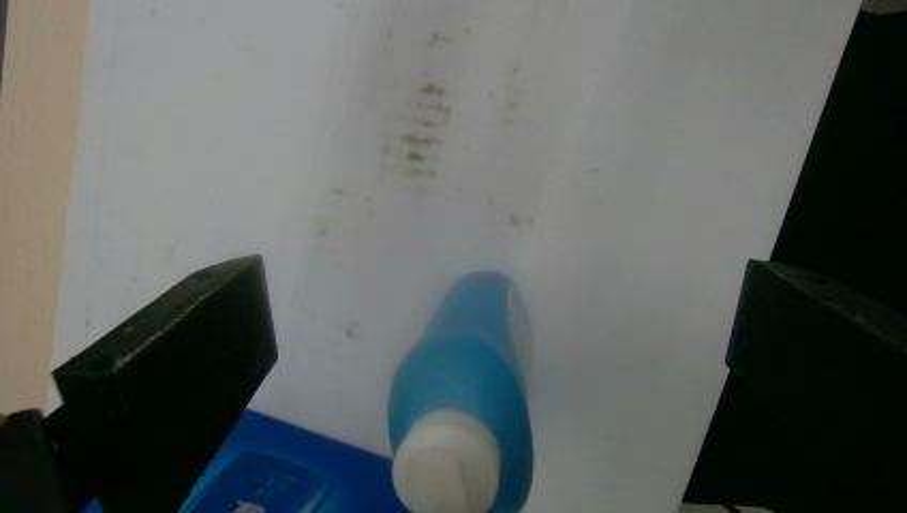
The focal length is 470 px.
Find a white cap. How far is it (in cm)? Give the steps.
Position in the image: (448, 454)
Edge pixels: (394, 461), (499, 461)
Size in pixels = 499 - 394 = 105 px
Actual size: about 3.2 cm
Distance = focal length * actual size / size in pixels = 470 * 3.2 / 105 = 14.3 cm
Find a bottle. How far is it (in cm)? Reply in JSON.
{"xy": [458, 413], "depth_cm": 14.6}
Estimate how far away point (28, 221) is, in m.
0.365
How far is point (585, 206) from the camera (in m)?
0.305
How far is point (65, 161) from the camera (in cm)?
35.5
